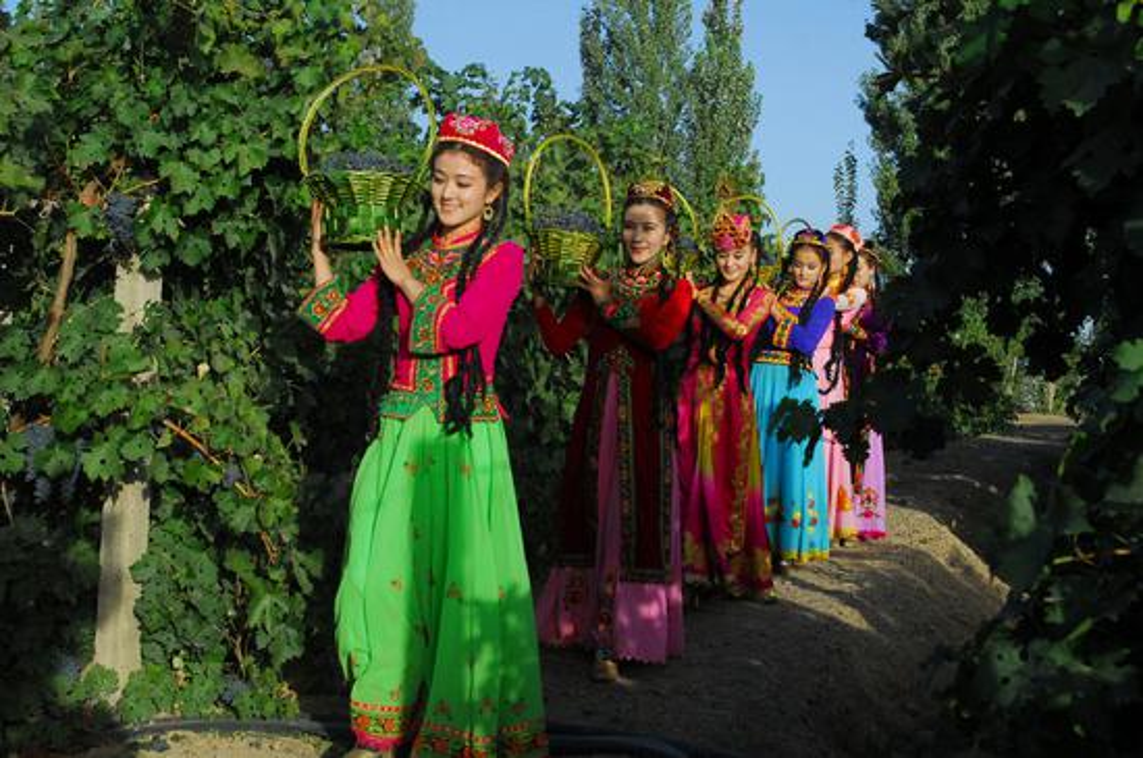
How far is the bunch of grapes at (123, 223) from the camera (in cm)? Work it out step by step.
Endpoints: (123, 193), (117, 244)
Real span ≈ 16.0 cm
Apparent span = sqrt((123 - 117)^2 + (244 - 193)^2) = 51 px
Focal length ≈ 1580 px
Distance from the camera = focal length * real span / apparent span = 1580 * 16.0 / 51 = 495.7 cm
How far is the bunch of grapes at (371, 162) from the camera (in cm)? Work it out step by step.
Endpoints: (321, 164), (410, 167)
Real span ≈ 25.2 cm
Apparent span = sqrt((410 - 321)^2 + (167 - 164)^2) = 89 px
Distance from the camera = focal length * real span / apparent span = 1580 * 25.2 / 89 = 447.4 cm
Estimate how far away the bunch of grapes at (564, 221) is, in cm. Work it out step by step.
Endpoints: (534, 218), (603, 226)
Real span ≈ 25.0 cm
Apparent span = sqrt((603 - 534)^2 + (226 - 218)^2) = 69 px
Distance from the camera = focal length * real span / apparent span = 1580 * 25.0 / 69 = 572.5 cm
